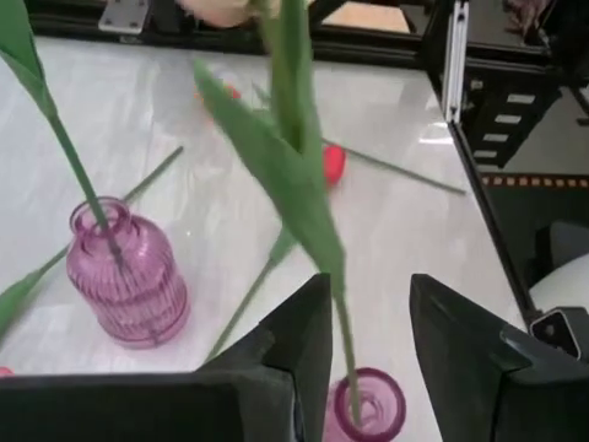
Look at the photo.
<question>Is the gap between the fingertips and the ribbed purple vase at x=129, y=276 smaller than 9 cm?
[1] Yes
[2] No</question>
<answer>[2]</answer>
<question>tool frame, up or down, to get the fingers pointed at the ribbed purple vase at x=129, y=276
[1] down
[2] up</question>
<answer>[1]</answer>
